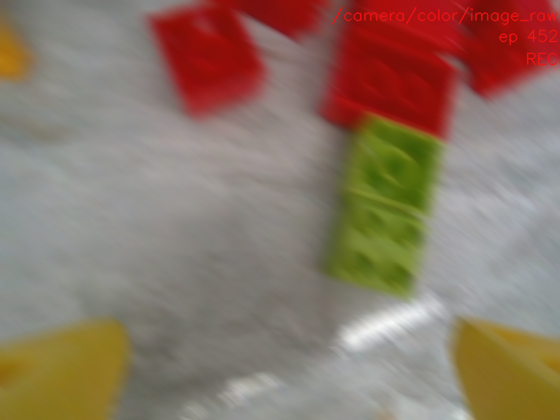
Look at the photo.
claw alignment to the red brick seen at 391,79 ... 0.04 m to the right, 0.06 m up
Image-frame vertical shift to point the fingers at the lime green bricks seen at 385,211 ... up
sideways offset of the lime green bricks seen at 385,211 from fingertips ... 0.04 m to the right
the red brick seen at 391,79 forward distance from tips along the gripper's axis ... 0.07 m
